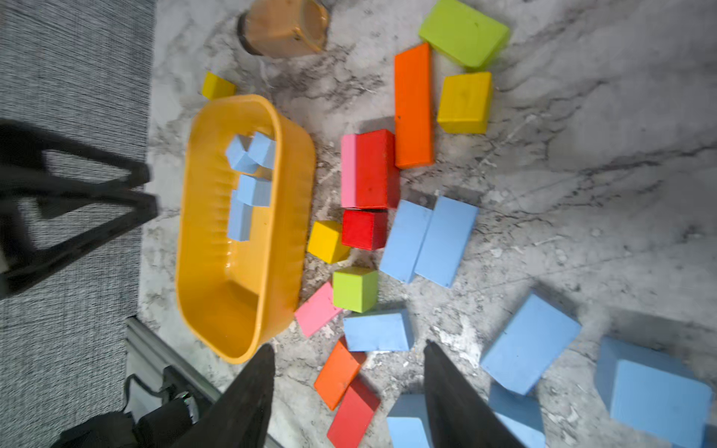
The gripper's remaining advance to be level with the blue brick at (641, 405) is 11 mm.
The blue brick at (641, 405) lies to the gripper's right.
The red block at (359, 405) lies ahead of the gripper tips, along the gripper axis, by 70 mm.
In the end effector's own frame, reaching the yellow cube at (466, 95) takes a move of 78 mm to the right, 81 mm up and 123 mm forward.
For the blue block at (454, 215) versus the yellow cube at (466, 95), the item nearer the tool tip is the blue block.
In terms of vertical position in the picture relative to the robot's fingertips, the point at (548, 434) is further down.
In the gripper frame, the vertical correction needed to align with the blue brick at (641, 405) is 46 mm down.
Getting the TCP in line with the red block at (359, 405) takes 8 mm to the right and 156 mm down.
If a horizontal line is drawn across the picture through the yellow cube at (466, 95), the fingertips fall below it.
